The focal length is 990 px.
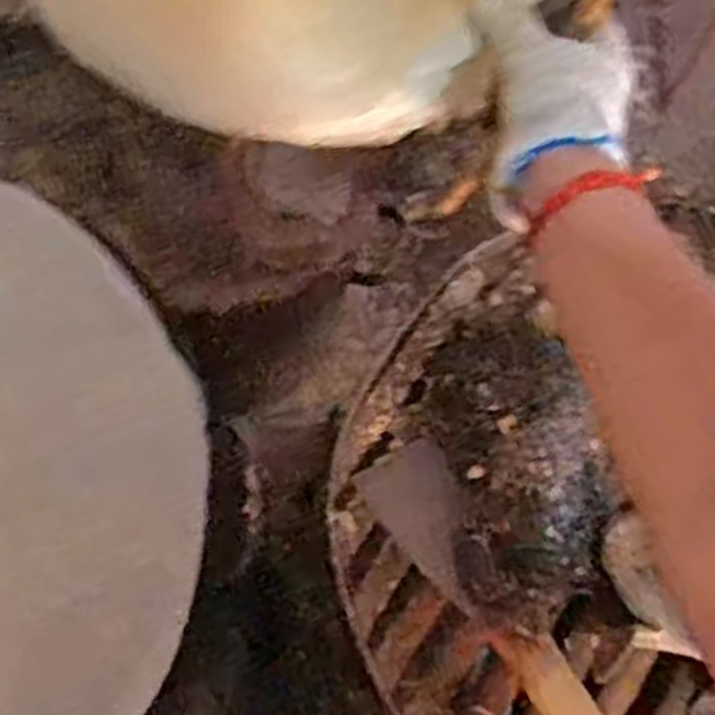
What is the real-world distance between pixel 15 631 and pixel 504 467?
11.19 inches

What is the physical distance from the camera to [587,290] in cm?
45.1

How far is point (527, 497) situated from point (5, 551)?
0.966 ft

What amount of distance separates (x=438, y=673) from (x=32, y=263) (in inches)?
12.80

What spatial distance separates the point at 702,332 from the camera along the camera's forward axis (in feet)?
1.385

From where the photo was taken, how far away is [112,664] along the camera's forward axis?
475mm

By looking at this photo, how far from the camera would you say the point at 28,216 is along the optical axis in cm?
51.2

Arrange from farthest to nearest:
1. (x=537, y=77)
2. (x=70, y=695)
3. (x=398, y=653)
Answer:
(x=398, y=653) → (x=537, y=77) → (x=70, y=695)

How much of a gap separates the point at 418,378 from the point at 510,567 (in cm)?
12.5

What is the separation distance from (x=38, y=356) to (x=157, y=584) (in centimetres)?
12.7

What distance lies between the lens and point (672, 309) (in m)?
0.430

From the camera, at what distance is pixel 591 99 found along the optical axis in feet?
1.682

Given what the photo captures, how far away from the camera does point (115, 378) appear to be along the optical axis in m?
0.500

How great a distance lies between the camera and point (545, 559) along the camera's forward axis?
59.7cm

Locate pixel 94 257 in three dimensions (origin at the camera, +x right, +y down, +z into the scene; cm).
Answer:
(-14.0, -5.3, 51.5)

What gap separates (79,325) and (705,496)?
0.300 metres

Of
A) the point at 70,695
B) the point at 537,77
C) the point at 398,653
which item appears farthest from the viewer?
the point at 398,653

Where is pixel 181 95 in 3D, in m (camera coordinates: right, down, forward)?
(-0.107, -0.159, 0.585)

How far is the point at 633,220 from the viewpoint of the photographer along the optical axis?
455 millimetres

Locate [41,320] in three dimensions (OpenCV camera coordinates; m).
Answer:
(-0.162, -0.019, 0.497)

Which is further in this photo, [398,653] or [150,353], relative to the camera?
[398,653]

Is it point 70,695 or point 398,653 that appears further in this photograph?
point 398,653
